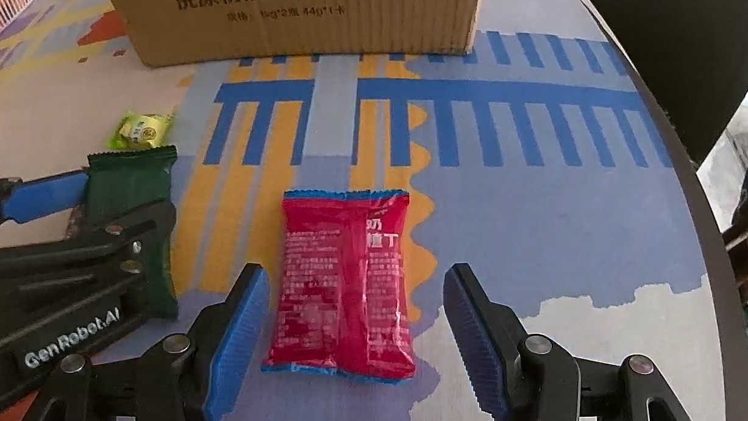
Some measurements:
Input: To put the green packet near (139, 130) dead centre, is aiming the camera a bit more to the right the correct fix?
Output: No.
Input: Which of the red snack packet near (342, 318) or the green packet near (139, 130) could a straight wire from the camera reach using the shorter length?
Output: The red snack packet.
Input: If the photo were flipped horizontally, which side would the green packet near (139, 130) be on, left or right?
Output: Right.
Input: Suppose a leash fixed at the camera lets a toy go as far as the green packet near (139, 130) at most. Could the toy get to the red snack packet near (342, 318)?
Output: Yes.
